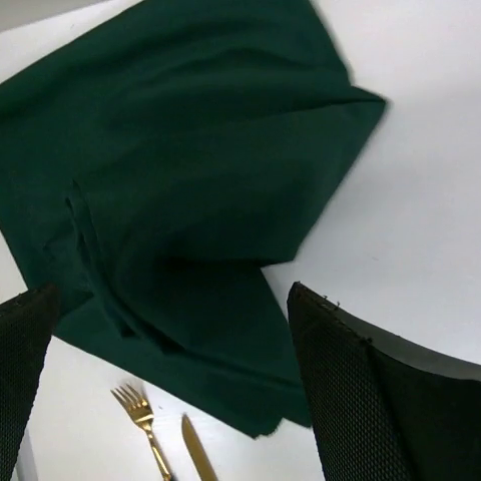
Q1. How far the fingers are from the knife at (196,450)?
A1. Distance is 0.302 metres.

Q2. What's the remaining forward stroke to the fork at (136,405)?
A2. 0.043 metres from the fingertips.

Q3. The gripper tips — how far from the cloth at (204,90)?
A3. Estimated at 0.249 metres.

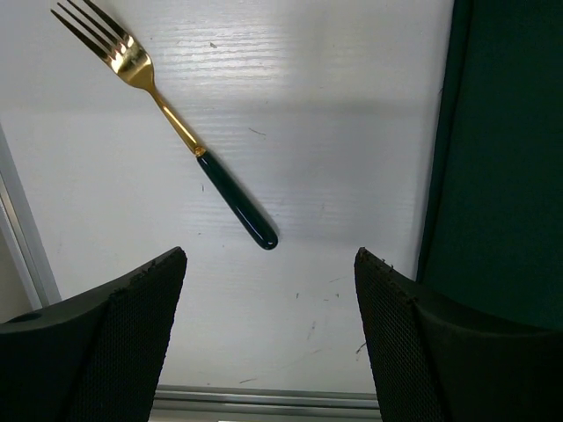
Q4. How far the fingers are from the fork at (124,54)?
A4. Distance is 0.152 metres.

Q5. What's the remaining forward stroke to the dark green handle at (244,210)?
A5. 0.072 metres from the fingertips.

